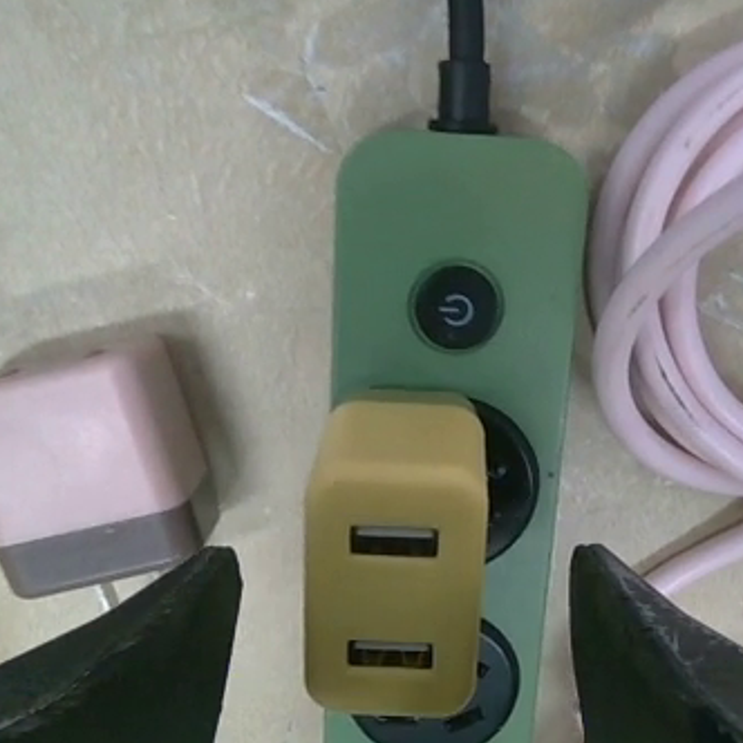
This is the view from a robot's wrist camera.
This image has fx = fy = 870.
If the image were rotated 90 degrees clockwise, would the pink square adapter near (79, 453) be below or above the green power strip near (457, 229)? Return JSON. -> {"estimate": "above"}
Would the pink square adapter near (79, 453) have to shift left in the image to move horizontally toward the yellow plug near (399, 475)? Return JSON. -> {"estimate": "no"}
